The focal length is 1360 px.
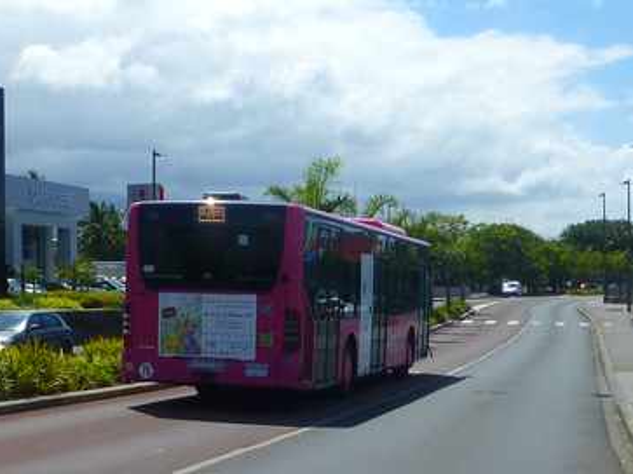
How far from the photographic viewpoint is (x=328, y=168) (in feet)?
169

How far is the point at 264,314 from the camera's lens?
17378mm

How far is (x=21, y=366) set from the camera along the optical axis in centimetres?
1852

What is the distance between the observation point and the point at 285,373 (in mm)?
17295

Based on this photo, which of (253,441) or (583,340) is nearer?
(253,441)

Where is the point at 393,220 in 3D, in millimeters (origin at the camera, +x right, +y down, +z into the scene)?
(3246, -704, 58124)

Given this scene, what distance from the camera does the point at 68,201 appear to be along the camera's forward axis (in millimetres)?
67666

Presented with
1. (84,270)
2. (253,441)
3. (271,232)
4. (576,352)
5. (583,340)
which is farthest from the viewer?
(84,270)

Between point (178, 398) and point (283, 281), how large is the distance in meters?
3.62

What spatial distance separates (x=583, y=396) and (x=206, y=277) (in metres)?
8.04

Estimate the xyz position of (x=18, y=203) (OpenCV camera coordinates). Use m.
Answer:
(-13.69, -1.56, 62.01)

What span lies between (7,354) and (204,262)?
3251 millimetres

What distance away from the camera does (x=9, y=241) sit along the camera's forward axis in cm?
6255

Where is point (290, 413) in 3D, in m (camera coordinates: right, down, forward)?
(-0.35, 2.34, 18.00)

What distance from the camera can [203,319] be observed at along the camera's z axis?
17.6m

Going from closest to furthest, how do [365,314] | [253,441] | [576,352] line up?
[253,441], [365,314], [576,352]

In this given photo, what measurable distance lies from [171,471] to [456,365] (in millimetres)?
21505

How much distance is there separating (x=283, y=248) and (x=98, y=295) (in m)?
32.0

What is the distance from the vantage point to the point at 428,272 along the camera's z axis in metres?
28.4

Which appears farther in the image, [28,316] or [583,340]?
[583,340]

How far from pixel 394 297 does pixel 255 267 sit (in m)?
7.25

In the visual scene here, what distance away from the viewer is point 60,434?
48.1ft
